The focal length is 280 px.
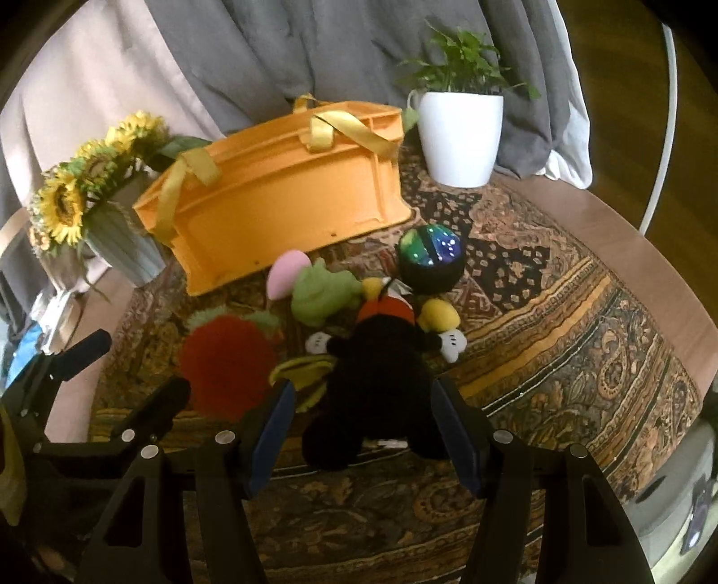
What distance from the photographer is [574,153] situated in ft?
1.134

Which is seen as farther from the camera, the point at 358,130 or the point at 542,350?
the point at 358,130

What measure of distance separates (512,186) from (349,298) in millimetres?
354

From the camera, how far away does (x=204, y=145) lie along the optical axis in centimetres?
33.6

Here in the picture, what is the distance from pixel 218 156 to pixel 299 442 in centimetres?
39.2

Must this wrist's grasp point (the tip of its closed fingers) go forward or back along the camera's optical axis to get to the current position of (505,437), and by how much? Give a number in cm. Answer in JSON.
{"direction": "back", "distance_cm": 5.8}

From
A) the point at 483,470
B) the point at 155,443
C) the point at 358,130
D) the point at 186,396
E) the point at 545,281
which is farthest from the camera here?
the point at 545,281

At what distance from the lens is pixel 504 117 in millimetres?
363

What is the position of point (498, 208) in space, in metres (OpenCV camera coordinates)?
(0.188, -0.140, 0.334)

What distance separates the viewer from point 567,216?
0.312 meters

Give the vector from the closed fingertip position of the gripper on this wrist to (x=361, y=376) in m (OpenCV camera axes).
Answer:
(-0.002, 0.001, 0.022)

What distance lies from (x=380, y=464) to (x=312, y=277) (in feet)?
0.485

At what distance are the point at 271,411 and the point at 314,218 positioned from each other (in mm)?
248

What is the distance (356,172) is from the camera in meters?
0.269

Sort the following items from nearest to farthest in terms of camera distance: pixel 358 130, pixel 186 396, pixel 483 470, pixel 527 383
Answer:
1. pixel 483 470
2. pixel 186 396
3. pixel 527 383
4. pixel 358 130

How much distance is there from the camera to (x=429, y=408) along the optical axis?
13.9cm

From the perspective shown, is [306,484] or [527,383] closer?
[306,484]

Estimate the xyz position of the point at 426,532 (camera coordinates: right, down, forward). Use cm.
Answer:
(3.9, 13.6, 12.5)

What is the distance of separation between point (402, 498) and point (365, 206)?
11.34 inches

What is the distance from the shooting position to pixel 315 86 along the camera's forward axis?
1.156 feet

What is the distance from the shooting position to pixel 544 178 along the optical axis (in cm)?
40.0

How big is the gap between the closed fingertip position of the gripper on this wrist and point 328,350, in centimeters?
7.9

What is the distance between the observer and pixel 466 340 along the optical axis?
21.2cm

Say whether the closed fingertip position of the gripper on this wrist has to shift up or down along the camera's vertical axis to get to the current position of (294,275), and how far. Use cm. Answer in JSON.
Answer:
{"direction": "up", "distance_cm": 6.9}

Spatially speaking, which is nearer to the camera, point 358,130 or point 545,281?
point 358,130

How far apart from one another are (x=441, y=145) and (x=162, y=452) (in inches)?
17.17

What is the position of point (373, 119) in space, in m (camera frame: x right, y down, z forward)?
(0.010, -0.181, 0.219)
